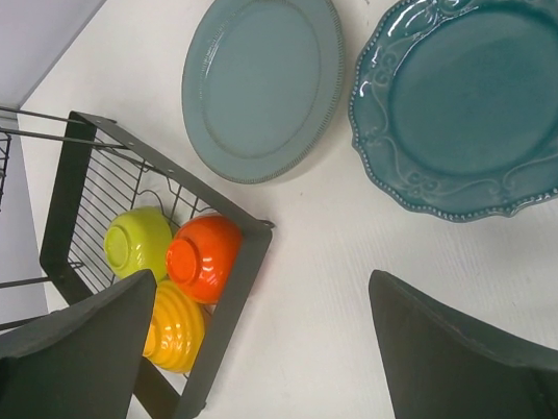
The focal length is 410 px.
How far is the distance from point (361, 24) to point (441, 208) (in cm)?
19.9

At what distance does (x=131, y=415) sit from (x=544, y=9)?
742 mm

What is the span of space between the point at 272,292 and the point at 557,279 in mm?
275

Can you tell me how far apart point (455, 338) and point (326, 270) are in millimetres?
346

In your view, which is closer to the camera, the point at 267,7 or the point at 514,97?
the point at 514,97

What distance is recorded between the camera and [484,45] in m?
0.335

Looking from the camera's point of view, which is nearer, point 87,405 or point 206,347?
point 87,405

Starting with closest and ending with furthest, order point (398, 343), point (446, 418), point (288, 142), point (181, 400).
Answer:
1. point (446, 418)
2. point (398, 343)
3. point (288, 142)
4. point (181, 400)

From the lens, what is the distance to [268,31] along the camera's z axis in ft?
1.447

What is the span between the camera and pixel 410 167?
1.198 ft

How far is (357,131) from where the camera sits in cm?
38.4

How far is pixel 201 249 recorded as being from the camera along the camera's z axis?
1.423 ft

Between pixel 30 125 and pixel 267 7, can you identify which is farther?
pixel 30 125

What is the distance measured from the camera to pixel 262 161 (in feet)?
1.431

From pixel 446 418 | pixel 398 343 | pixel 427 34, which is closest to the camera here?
pixel 446 418

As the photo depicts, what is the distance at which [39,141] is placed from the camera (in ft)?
2.793

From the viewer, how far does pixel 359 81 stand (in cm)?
38.3

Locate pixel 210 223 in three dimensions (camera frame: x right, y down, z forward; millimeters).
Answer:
(-76, 16, 451)

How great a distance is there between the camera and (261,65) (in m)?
0.448

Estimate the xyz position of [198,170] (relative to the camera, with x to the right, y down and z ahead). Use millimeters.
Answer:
(-108, -52, 542)

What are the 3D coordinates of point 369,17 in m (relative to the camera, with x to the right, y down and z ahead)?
(0.087, -0.185, 0.403)

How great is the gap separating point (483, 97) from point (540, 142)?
5.6 centimetres

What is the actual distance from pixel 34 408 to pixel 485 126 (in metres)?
0.354
